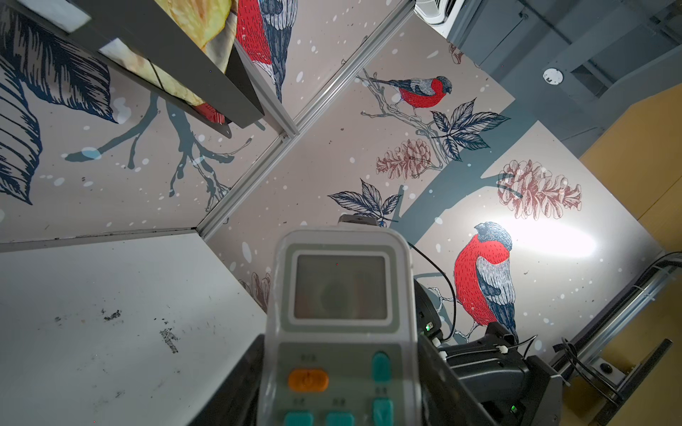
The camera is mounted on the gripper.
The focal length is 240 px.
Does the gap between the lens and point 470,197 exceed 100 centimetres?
no

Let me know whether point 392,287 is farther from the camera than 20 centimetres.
no

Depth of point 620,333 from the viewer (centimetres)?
64.8 centimetres

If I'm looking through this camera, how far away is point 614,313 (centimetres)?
64.8 centimetres

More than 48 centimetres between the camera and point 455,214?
yes

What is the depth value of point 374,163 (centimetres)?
74.4 centimetres

